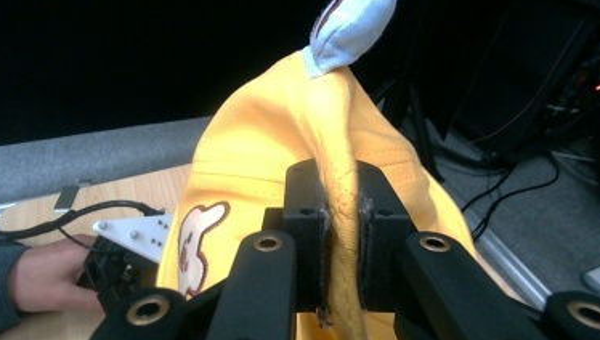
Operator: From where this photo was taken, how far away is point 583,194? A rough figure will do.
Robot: Approximately 156 centimeters
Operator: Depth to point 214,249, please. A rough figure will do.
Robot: Approximately 13 centimeters
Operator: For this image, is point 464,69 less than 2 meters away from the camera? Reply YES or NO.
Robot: YES
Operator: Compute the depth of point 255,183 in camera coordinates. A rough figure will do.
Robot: Approximately 13 centimeters
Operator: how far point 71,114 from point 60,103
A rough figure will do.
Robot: Approximately 6 centimeters
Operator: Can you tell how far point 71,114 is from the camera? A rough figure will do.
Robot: Approximately 140 centimeters
